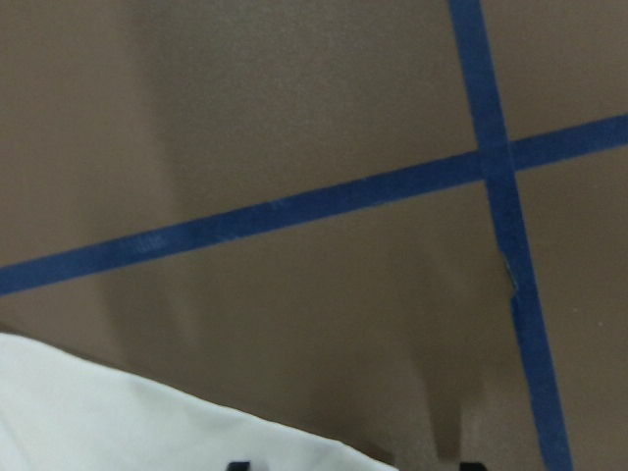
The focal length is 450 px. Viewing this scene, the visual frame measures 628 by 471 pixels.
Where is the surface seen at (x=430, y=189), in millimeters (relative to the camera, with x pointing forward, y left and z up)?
(154, -39, 15)

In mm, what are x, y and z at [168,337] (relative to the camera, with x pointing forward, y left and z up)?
(162, 53, -37)

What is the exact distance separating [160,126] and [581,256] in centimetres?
15.0

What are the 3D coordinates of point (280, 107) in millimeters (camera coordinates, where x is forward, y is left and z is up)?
(153, 12, 43)

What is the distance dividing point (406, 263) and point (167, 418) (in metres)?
0.103

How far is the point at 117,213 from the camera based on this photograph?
15.9cm

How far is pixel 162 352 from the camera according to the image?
163 millimetres

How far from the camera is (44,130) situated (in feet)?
0.518

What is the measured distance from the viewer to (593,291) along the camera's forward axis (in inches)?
6.06

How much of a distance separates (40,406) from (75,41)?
13.1 cm

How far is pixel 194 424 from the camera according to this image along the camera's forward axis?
0.164 metres

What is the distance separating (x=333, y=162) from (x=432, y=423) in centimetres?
9.8

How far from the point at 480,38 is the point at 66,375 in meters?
0.186

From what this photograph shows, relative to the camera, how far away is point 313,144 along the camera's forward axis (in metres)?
0.154

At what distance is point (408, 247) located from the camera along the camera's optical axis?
15.6cm

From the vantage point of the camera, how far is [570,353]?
15.6 cm

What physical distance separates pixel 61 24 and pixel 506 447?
0.214 m

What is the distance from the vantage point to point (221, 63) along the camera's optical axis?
6.03 inches
